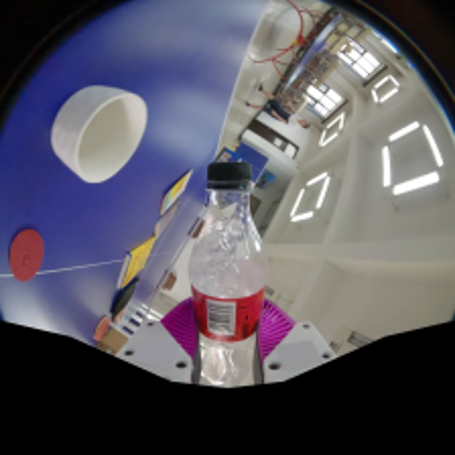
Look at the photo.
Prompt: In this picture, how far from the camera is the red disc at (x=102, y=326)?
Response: roughly 554 mm

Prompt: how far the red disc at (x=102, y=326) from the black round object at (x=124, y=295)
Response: roughly 221 mm

